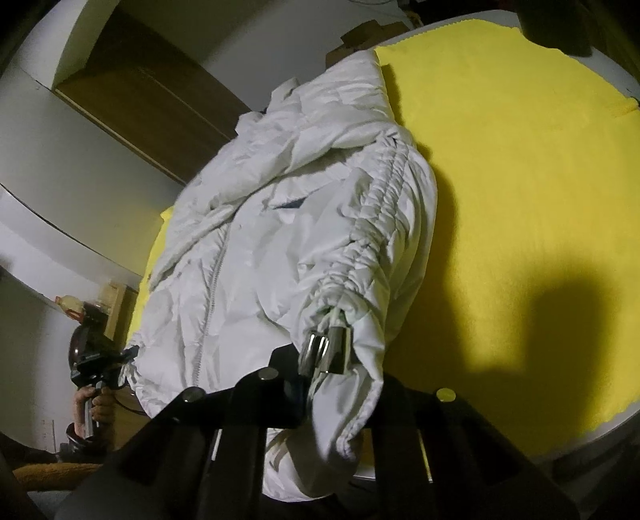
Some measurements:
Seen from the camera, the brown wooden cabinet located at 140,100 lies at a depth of 0.800 m.
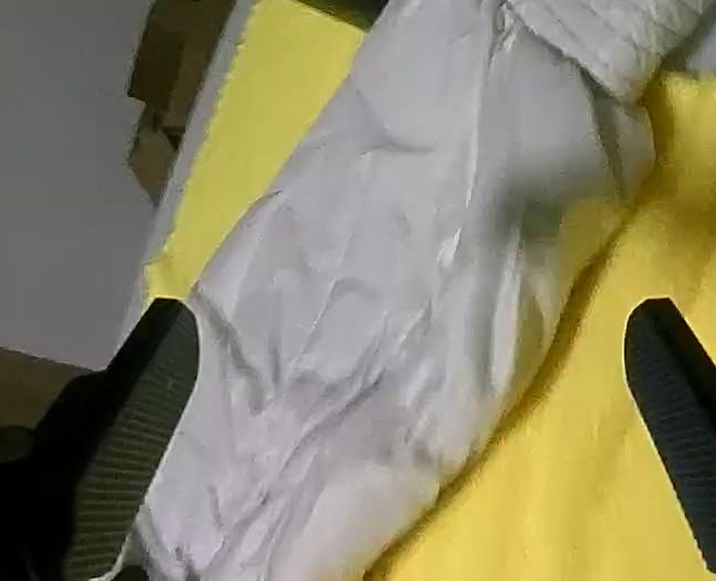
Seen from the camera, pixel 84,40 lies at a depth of 1.603 m.
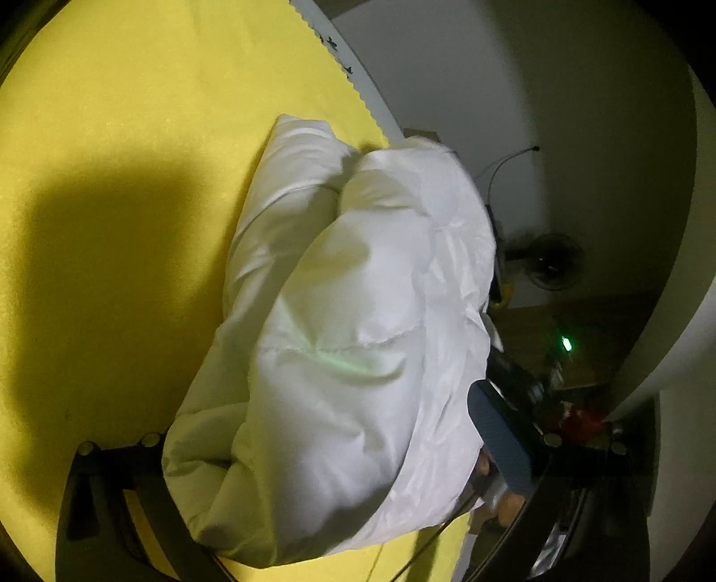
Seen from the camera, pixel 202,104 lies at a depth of 0.096 m.
